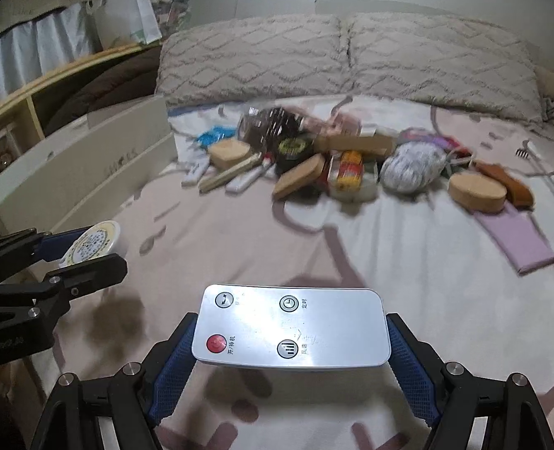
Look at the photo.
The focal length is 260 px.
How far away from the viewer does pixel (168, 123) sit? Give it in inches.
In camera coordinates, pixel (168, 123) has a depth of 14.8 in.
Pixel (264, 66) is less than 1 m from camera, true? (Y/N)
Y
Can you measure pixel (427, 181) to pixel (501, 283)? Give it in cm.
The vector from pixel (427, 181) to pixel (501, 283) has a length of 12.4 cm.
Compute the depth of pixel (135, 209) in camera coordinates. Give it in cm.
From the lens, pixel (135, 209) is about 28.8 cm away.
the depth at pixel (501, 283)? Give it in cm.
The distance between the lens and pixel (501, 283) is 13.0 cm.
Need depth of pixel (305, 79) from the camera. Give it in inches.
Looking through the camera, pixel (305, 79) is about 25.1 in away.
